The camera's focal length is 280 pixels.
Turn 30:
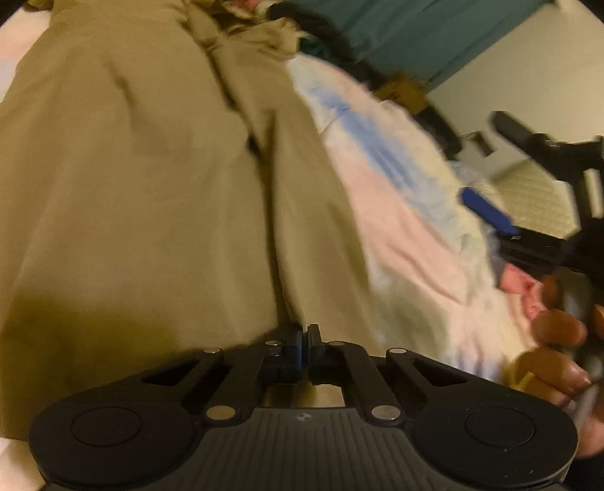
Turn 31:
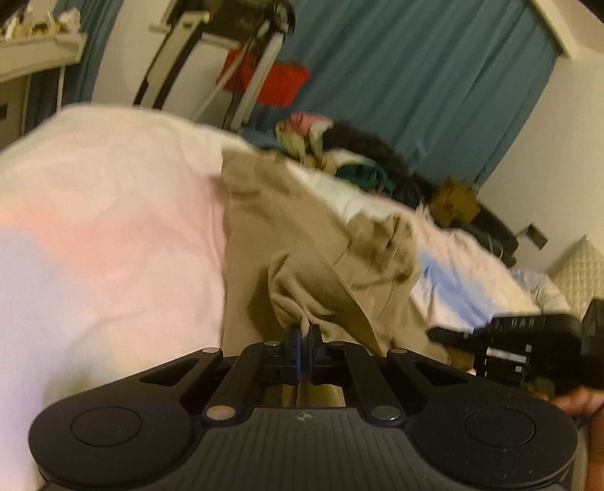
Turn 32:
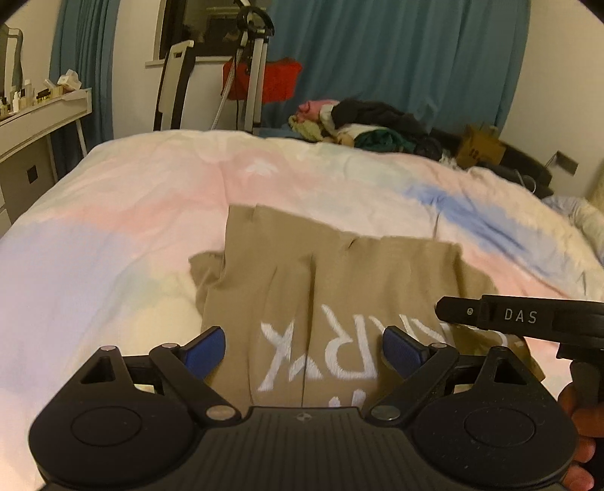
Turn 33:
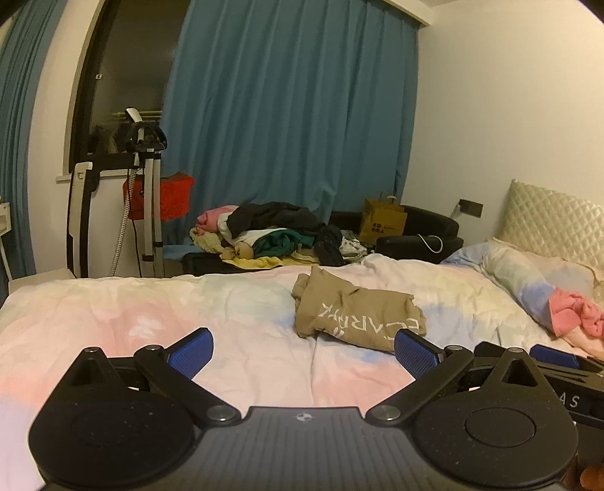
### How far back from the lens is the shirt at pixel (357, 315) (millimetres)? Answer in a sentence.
In this image, the depth of the shirt at pixel (357, 315) is roughly 562mm.

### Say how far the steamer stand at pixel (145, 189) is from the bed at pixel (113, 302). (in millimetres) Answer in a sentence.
The steamer stand at pixel (145, 189) and the bed at pixel (113, 302) sit about 638mm from each other.

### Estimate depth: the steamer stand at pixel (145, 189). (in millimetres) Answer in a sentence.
As far as I can tell, the steamer stand at pixel (145, 189) is 970mm from the camera.

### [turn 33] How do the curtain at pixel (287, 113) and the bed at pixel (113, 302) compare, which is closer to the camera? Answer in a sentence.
In the comparison between the curtain at pixel (287, 113) and the bed at pixel (113, 302), the closer to the camera is the bed.

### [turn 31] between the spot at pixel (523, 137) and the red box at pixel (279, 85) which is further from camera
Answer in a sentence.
Given the spot at pixel (523, 137) and the red box at pixel (279, 85), the farther one from the lens is the spot at pixel (523, 137).

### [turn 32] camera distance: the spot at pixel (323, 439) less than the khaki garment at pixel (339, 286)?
yes

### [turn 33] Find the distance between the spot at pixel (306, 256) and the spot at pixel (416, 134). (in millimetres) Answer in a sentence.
The distance separating the spot at pixel (306, 256) and the spot at pixel (416, 134) is roughly 1326mm.

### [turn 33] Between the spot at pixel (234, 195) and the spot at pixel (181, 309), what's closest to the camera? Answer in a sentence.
Of the spot at pixel (181, 309) and the spot at pixel (234, 195), the one nearer the lens is the spot at pixel (181, 309).

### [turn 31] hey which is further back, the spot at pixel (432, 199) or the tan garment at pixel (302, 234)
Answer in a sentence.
Of the spot at pixel (432, 199) and the tan garment at pixel (302, 234), the more remote from the camera is the spot at pixel (432, 199).

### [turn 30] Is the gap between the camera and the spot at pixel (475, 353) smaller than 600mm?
yes

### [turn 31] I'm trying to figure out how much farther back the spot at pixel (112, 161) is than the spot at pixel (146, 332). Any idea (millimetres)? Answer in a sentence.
The depth offset of the spot at pixel (112, 161) relative to the spot at pixel (146, 332) is 91mm.

